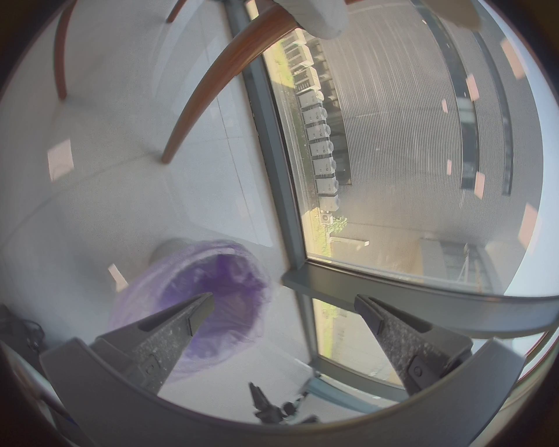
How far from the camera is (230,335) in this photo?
0.26 m

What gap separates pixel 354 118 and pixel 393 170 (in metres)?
0.20

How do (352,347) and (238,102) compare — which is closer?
(238,102)

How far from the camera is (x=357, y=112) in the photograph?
36.9 centimetres

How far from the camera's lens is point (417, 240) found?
0.41 m

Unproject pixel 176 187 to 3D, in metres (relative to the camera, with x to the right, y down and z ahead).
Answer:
(-0.270, -0.096, 0.339)

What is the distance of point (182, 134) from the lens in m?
0.20

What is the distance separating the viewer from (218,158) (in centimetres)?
41.7

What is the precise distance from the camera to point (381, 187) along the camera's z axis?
0.43 metres

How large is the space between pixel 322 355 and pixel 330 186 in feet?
5.80

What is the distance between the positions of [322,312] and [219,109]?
120.2cm

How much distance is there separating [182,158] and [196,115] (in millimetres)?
229

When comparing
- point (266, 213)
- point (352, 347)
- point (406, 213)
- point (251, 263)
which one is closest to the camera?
point (251, 263)

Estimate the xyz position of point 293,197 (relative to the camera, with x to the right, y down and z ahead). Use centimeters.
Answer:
(5.5, -11.6, 63.5)

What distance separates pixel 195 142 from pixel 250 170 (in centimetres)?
20.7

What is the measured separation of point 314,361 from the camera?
128.4 cm

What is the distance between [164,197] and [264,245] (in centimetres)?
40.1

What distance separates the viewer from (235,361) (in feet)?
1.78

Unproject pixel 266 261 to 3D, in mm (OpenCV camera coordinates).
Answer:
(-59, 157, 632)

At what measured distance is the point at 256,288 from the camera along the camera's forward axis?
0.999 ft

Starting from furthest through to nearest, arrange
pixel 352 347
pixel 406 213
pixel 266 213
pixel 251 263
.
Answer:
pixel 352 347
pixel 266 213
pixel 406 213
pixel 251 263

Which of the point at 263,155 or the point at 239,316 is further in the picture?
the point at 263,155

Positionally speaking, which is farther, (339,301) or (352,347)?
(352,347)
